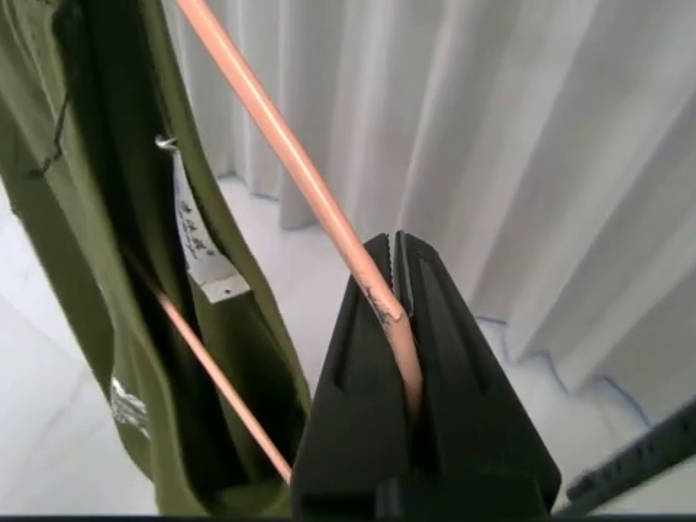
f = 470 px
Which object lies further away from the lens, the point at (440, 200) or the point at (210, 87)? Answer in a sentence.
Given the point at (440, 200) and the point at (210, 87), the farther one from the lens is the point at (210, 87).
Estimate the camera's range to the point at (616, 413). [feet] Answer in a sentence.
The estimated depth of the point at (616, 413) from the camera is 4.1 feet.
camera to the point at (403, 219) distance pls
[feet] Answer in a sentence.
The point at (403, 219) is at a depth of 4.3 feet.
What's the depth to the point at (418, 141), in feet? Answer in a sentence.
The point at (418, 141) appears at a camera distance of 3.8 feet.
the camera and the point at (463, 126) more than 7.9 feet apart?
No
the depth at the point at (569, 190), in feet? Answer in a sentence.
The distance between the lens and the point at (569, 190) is 3.4 feet.
